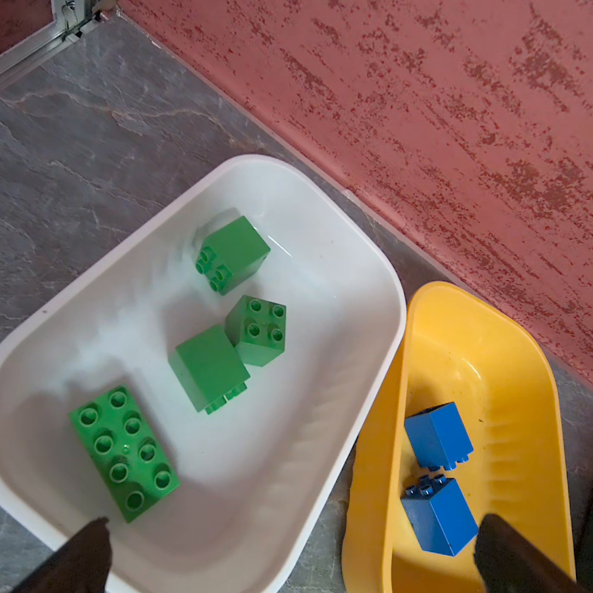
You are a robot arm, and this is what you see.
Looking at this frame, how far are the fingertips from the yellow tub located at [511, 365]?
=> Roughly 323mm.
Where do I need to move, side to side and up and down, to be pointing at the white tub located at [272, 546]?
=> 10mm to the left, 97mm down.
Where along the depth axis is the white tub located at [272, 546], counting from the camera?
=> Roughly 196mm.
